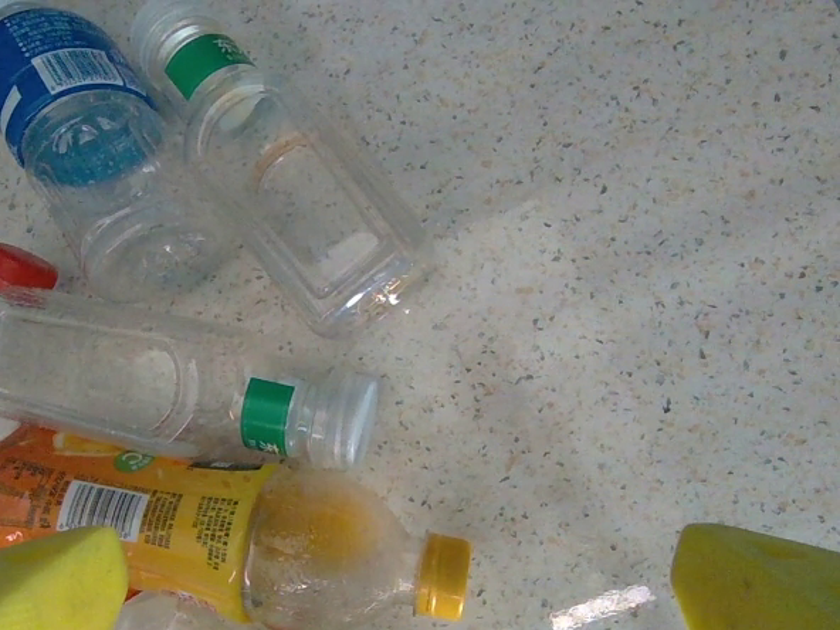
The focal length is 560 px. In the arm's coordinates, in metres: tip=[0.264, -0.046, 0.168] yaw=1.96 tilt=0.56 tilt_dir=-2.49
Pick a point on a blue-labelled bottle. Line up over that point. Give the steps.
Blue-labelled bottle: pixel (78, 121)
Spot straight below the gripper: (451, 452)
Offset right in the picture ≈ -0.143 m
Offset up in the picture ≈ 0.136 m
Picture right, in the arm's axes = (cos(yaw), sin(yaw)) = (cos(1.96), sin(1.96)) = (-0.379, 0.925)
Picture up, in the arm's axes = (-sin(yaw), cos(yaw)) = (-0.925, -0.379)
Move = offset right × picture right + offset up × picture up = -0.143 × (-0.379, 0.925) + 0.136 × (-0.925, -0.379) = (-0.072, -0.184) m
New position = tip + move = (0.264, -0.046) + (-0.072, -0.184) = (0.192, -0.230) m
Length of the move = √((-0.072)² + (-0.184)²) = 0.198 m
Lined up before the move (within 0.02 m)? 0.198 ≥ 0.02, so no
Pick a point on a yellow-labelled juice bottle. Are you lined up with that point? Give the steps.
Yellow-labelled juice bottle: pixel (298, 552)
Spot straight below the gripper: (451, 452)
Offset right in the picture ≈ -0.052 m
Offset up in the picture ≈ -0.032 m
Picture right, in the arm's axes = (cos(yaw), sin(yaw)) = (cos(1.96), sin(1.96)) = (-0.379, 0.925)
Picture up, in the arm's axes = (-sin(yaw), cos(yaw)) = (-0.925, -0.379)
Move = offset right × picture right + offset up × picture up = -0.052 × (-0.379, 0.925) + (-0.032) × (-0.925, -0.379) = (0.049, -0.036) m
New position = tip + move = (0.264, -0.046) + (0.049, -0.036) = (0.313, -0.082) m
Length of the move = √(0.049² + (-0.036)²) = 0.061 m
Lined up (within 0.02 m)? 0.061 ≥ 0.02, so no
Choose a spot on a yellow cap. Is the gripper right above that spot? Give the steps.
Yellow cap: pixel (440, 575)
Spot straight below the gripper: (451, 452)
Offset right in the picture ≈ -0.002 m
Offset up in the picture ≈ -0.041 m
Picture right, in the arm's axes = (cos(yaw), sin(yaw)) = (cos(1.96), sin(1.96)) = (-0.379, 0.925)
Picture up, in the arm's axes = (-sin(yaw), cos(yaw)) = (-0.925, -0.379)
Move = offset right × picture right + offset up × picture up = -0.002 × (-0.379, 0.925) + (-0.041) × (-0.925, -0.379) = (0.039, 0.014) m
New position = tip + move = (0.264, -0.046) + (0.039, 0.014) = (0.303, -0.032) m
Length of the move = √(0.039² + 0.014²) = 0.041 m
Lined up (within 0.02 m)? 0.041 ≥ 0.02, so no
